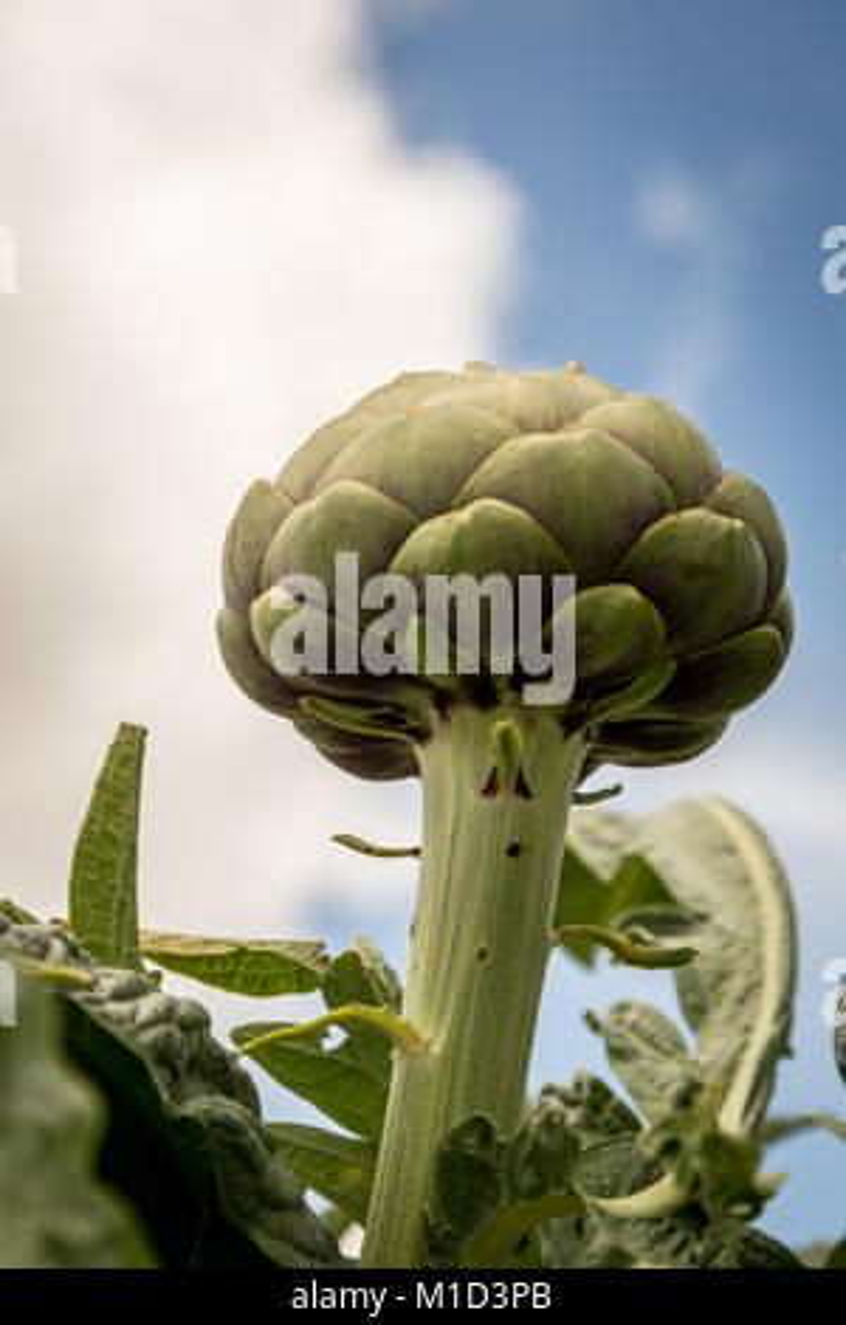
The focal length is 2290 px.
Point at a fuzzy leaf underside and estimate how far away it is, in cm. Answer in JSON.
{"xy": [720, 934], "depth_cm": 45.7}
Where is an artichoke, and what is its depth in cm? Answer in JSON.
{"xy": [480, 720], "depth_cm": 42.7}
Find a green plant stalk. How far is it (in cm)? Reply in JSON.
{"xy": [469, 954], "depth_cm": 41.5}
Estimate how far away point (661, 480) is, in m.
0.416
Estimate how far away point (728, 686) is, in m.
0.439
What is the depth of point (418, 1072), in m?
0.405
